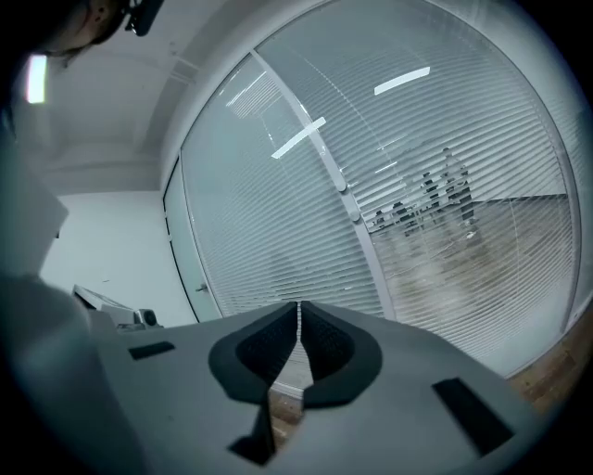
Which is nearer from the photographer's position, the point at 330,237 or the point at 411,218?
the point at 411,218

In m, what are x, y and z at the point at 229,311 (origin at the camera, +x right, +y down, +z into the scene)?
(-0.568, 0.631, 1.019)

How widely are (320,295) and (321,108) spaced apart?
32.58 inches

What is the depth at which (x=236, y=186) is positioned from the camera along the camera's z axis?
0.78 metres

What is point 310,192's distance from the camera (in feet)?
1.82

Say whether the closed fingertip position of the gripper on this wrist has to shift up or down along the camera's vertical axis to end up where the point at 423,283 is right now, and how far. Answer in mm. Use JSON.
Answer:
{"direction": "down", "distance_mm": 113}

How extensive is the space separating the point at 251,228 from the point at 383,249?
638 mm

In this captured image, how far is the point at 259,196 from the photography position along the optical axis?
69.4cm

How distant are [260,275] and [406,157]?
0.85 metres

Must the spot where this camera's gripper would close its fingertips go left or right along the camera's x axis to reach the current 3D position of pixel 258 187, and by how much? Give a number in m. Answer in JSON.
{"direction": "left", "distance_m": 0.192}

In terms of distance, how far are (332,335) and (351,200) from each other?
0.48 meters

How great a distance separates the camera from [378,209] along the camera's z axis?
0.43m

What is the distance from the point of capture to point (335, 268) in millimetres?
542

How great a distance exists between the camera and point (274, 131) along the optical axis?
604 millimetres

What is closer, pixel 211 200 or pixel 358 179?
pixel 358 179

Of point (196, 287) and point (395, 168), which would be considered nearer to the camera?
point (395, 168)

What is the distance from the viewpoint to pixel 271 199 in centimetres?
66.1

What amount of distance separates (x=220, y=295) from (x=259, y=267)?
639mm

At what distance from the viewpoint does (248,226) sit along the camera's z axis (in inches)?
29.94

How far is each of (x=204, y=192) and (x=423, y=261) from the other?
1412mm

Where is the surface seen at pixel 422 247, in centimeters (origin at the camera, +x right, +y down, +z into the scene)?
(41.7, 3.9, 37.3)

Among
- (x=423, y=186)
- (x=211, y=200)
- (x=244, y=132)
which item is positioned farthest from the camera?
(x=211, y=200)

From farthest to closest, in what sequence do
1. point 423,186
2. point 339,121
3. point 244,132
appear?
point 244,132 → point 339,121 → point 423,186

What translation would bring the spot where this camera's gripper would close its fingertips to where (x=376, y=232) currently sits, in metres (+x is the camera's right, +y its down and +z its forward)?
(0.279, -0.064, 0.336)

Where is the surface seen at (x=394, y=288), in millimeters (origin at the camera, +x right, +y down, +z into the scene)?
(348, 188, 427)

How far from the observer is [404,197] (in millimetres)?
388

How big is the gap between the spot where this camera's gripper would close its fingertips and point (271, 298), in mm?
718
